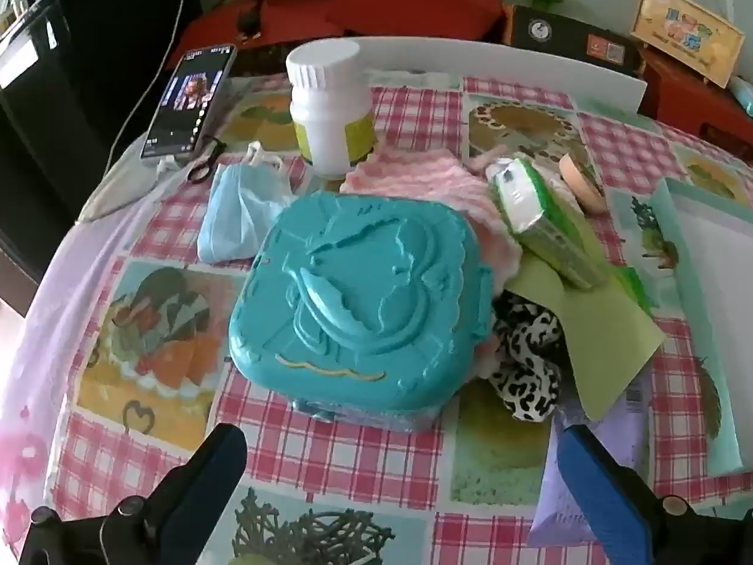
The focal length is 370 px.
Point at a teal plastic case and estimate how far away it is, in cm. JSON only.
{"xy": [362, 314], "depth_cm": 10.8}
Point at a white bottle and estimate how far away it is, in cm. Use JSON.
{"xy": [332, 116], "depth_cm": 21.1}
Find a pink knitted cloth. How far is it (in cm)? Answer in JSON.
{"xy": [432, 175], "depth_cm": 24.7}
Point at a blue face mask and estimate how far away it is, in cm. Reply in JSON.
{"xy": [249, 192], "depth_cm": 22.5}
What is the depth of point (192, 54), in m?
0.300
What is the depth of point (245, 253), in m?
0.220
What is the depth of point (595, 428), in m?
0.154
